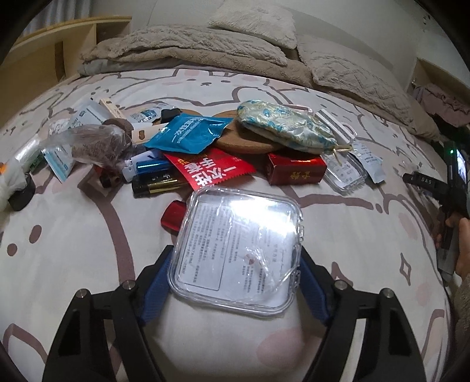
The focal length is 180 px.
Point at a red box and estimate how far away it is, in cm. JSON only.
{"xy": [297, 172], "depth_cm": 15.2}
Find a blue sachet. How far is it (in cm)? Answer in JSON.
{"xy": [188, 133], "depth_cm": 14.7}
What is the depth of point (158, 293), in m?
0.076
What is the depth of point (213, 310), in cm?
8.7
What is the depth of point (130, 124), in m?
0.162
